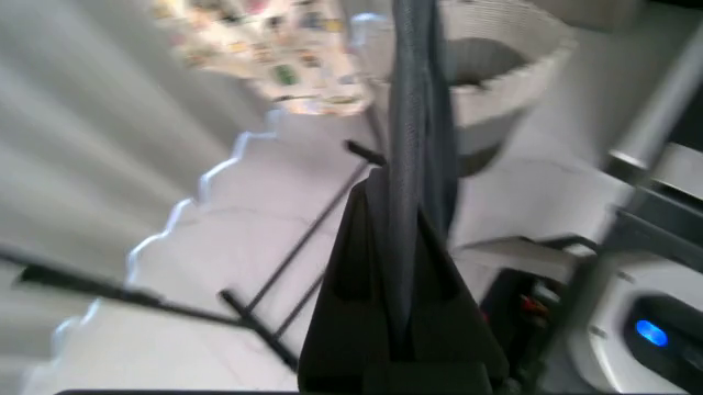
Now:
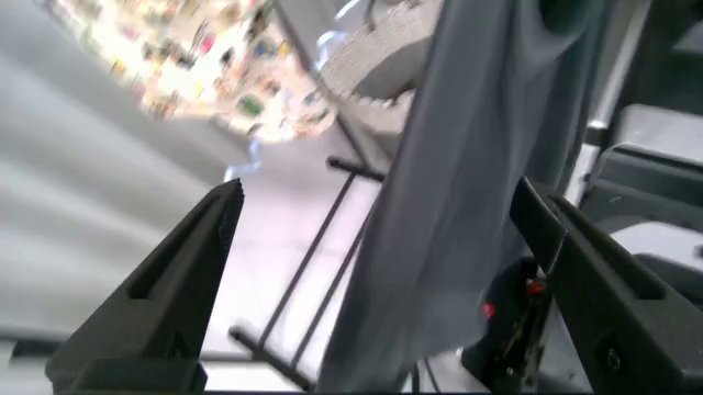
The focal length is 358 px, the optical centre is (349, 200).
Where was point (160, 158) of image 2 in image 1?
[180, 110]
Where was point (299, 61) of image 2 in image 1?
[345, 41]
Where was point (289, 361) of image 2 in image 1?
[274, 331]
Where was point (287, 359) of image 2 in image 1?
[272, 329]
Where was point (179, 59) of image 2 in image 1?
[227, 16]
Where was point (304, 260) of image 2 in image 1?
[306, 236]
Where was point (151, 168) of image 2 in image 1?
[168, 119]
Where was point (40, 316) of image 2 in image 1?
[38, 245]
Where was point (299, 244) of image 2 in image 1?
[303, 219]
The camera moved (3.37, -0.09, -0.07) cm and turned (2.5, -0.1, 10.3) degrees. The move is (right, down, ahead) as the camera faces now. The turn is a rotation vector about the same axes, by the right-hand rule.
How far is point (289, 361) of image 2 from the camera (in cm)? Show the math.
Match in image 1: (274, 331)
Lens distortion: small
Corrected for the turn = (274, 331) rotated by (-2.5, 0.1, -10.3) degrees = (300, 360)
Disparity in x = 300 − 289 = 11 px
Pixels from centre = 300 − 349 = -49 px
Depth = (focal length × move right − pixels from centre × move ahead) / disparity = (358 × 3.37 − (-49) × (-0.07)) / 11 = (1206.46 − 3.43) / 11 = 1203.03 / 11 = 109.4 cm
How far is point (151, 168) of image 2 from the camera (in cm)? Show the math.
Match in image 1: (168, 119)
Lens distortion: small
Corrected for the turn = (168, 119) rotated by (-2.5, 0.1, -10.3) degrees = (160, 168)
Disparity in x = 160 − 151 = 9 px, too small to triangulate
Estimated depth ≈ 122.7 cm
